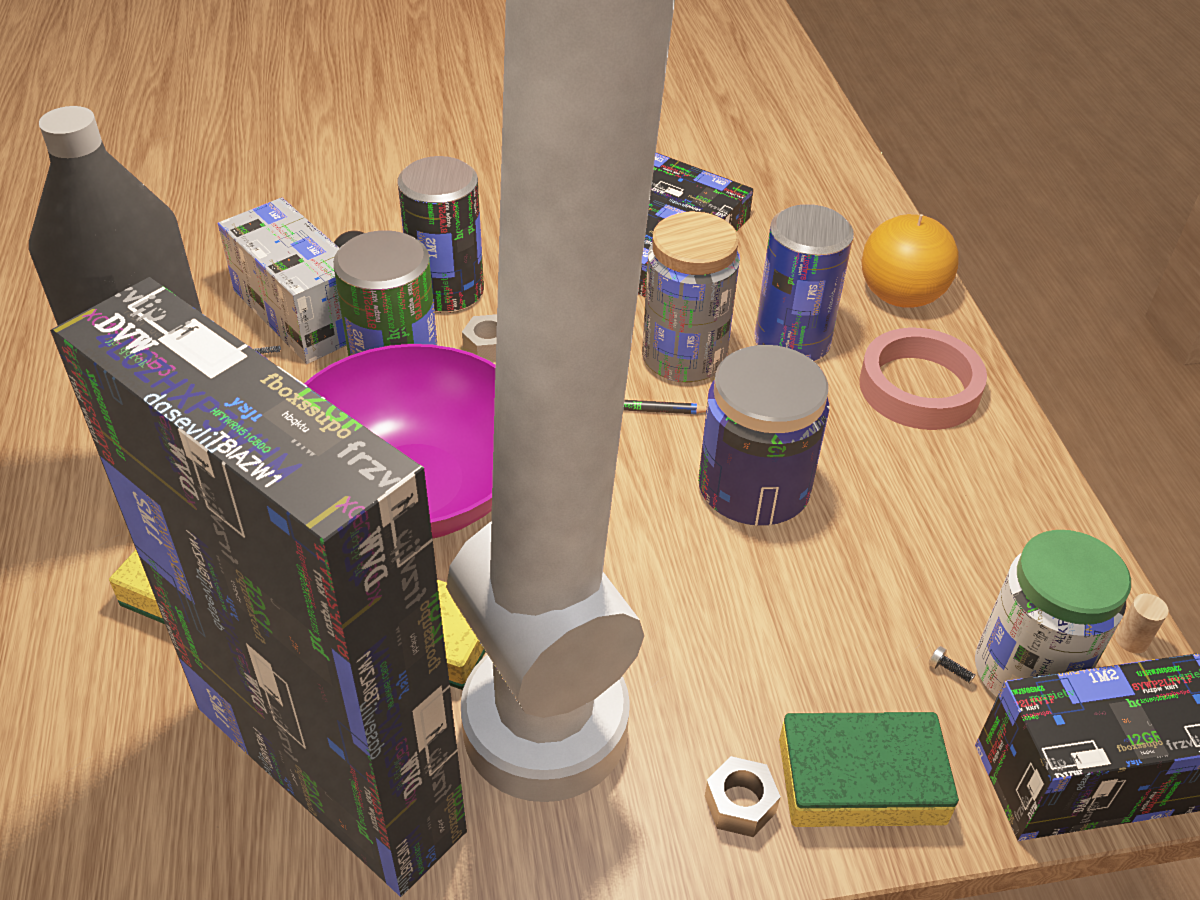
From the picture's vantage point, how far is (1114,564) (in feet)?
2.417

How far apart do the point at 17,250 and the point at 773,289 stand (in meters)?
0.691

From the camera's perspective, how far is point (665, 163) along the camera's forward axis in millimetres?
1176

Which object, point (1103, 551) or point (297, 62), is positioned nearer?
point (1103, 551)

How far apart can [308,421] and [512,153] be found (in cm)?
14.4

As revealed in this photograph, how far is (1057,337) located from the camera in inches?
88.48

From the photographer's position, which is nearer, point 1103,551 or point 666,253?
point 1103,551

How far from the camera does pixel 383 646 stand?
0.543 meters

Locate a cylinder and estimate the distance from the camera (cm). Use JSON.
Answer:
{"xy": [1141, 623], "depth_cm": 80.7}

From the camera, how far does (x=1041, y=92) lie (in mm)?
2882

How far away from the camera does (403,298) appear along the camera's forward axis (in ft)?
3.054

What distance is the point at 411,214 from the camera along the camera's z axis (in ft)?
3.264

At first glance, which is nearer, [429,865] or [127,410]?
[127,410]

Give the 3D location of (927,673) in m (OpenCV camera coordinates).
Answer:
(0.220, 0.150, 0.812)

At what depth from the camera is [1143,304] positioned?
7.619 feet

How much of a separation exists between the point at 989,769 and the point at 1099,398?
60.79 inches

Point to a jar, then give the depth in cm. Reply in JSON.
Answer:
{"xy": [763, 434], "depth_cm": 83.2}

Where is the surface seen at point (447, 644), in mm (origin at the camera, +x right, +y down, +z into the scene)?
(-99, 126, 784)

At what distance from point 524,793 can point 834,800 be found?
184mm
